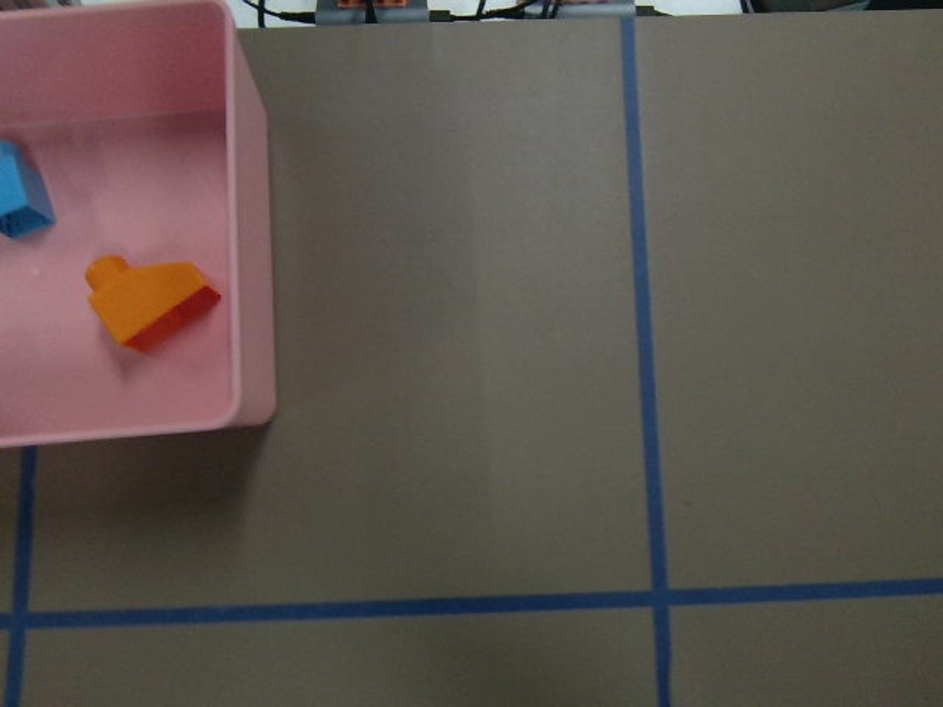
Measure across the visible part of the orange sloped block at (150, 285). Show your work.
Real span ≈ 6.0 cm
Endpoints: (102, 318), (186, 262)
Apparent span = √((186 - 102)² + (318 - 262)²) = 101 px
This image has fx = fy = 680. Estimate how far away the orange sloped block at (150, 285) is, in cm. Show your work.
Distance from the camera = focal length · real span / apparent span = 680 · 6.0 / 101 = 40.4 cm
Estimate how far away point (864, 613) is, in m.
0.420
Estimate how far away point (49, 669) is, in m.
0.408
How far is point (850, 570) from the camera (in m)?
0.424
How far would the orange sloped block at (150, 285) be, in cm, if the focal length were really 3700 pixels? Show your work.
Distance from the camera = focal length · real span / apparent span = 3700 · 6.0 / 101 = 219.8 cm
